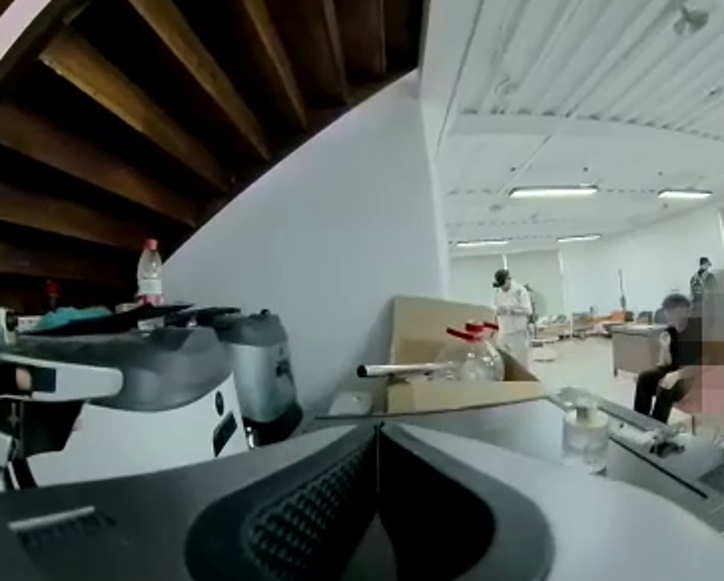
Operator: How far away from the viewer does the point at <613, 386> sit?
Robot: About 3.153 metres
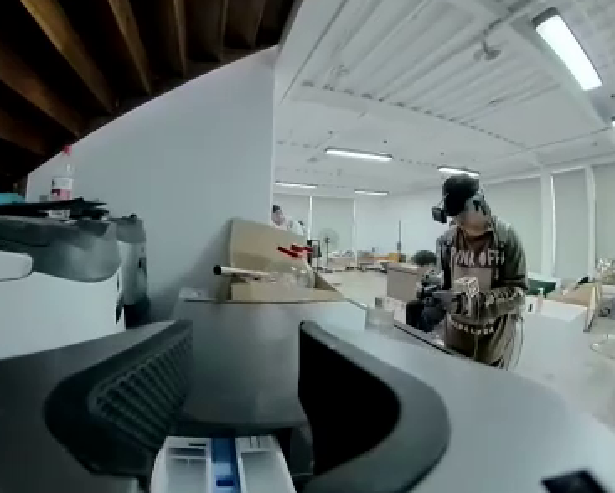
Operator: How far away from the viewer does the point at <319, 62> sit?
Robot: About 2.037 metres
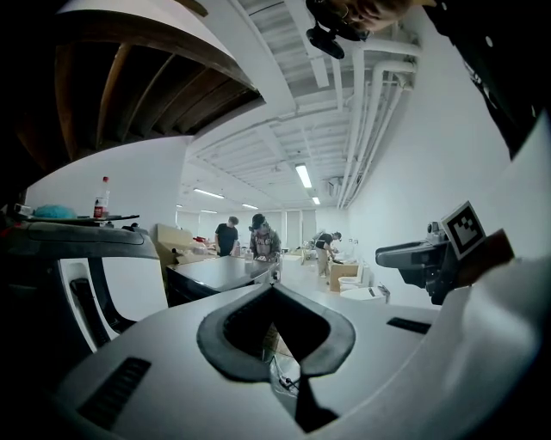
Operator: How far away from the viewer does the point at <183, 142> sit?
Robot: About 1.531 metres
